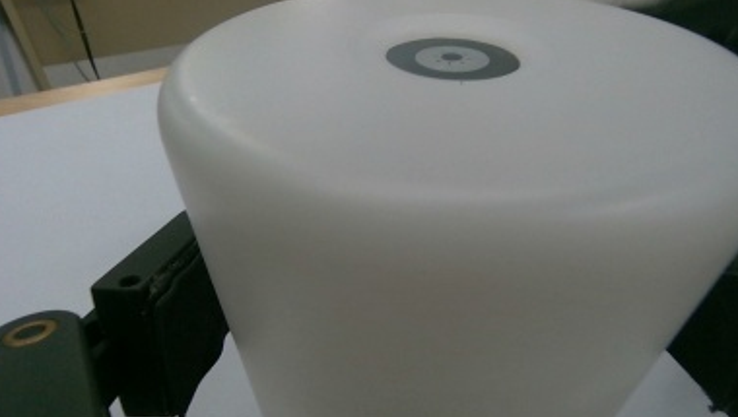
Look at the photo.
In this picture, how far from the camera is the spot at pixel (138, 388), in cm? 7.3 cm
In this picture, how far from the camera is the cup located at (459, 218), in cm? 4.0 cm
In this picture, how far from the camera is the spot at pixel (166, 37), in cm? 145.4 cm
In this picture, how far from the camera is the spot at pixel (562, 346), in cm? 4.8 cm
